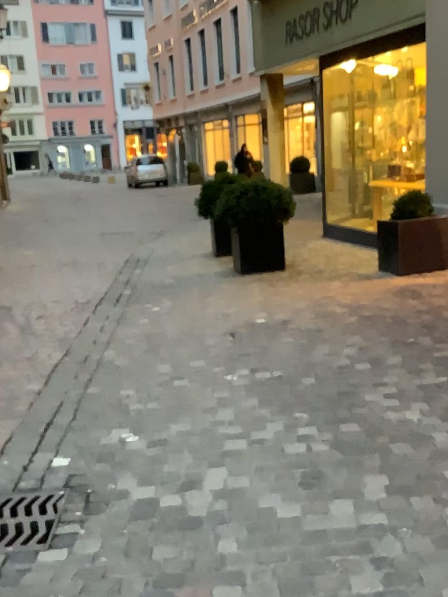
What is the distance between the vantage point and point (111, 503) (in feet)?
9.89

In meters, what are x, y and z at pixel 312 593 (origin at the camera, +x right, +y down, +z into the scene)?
(0.26, 0.87, 2.28)

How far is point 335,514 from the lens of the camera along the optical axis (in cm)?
277

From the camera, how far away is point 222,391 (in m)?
4.31

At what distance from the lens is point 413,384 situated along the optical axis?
4.19 m

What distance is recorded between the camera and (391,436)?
3472 mm

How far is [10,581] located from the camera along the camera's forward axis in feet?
8.14

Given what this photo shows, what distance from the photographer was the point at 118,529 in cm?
279

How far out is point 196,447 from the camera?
3.51 m

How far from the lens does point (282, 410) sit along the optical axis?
394cm
